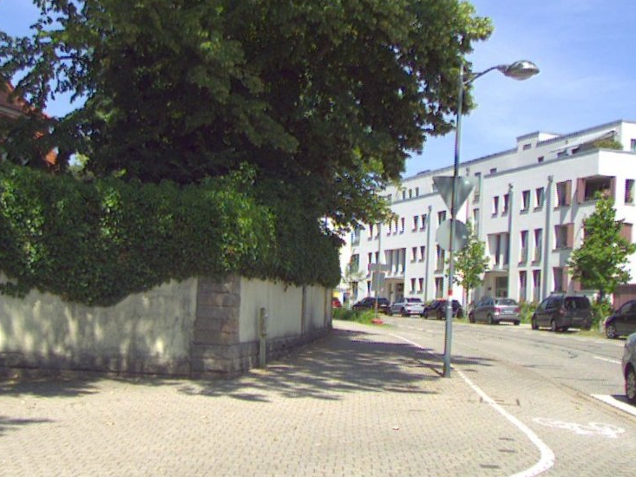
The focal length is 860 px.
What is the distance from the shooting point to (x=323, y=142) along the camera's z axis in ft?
69.0

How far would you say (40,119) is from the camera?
18201 millimetres

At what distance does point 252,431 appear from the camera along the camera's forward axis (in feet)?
29.9

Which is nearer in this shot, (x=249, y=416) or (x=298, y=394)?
(x=249, y=416)

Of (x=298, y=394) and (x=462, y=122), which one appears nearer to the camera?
(x=298, y=394)

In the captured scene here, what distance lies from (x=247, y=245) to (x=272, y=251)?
5.55 ft

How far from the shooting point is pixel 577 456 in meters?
8.51

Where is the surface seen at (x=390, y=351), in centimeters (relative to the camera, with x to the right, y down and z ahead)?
(160, 251, 2026)

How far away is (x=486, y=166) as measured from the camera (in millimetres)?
77361

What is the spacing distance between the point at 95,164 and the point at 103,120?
1.11 m

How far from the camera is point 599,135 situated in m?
65.3

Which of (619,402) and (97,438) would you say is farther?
(619,402)

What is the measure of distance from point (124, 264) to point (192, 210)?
143 centimetres

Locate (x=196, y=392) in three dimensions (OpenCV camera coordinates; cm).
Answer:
(-175, 213, 1227)

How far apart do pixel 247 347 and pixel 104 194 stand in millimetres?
3674

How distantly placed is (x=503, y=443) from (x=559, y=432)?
1.50 meters

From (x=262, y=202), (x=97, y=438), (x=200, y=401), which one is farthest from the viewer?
(x=262, y=202)

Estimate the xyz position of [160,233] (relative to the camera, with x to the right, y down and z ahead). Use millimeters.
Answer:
(-2619, -89, 14177)

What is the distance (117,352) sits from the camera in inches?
558

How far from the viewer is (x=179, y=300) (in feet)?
47.1

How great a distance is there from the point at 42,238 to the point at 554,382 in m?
9.40

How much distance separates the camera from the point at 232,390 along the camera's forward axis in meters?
12.5

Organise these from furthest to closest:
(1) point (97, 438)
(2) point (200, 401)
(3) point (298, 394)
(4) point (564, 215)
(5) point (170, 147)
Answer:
(4) point (564, 215), (5) point (170, 147), (3) point (298, 394), (2) point (200, 401), (1) point (97, 438)
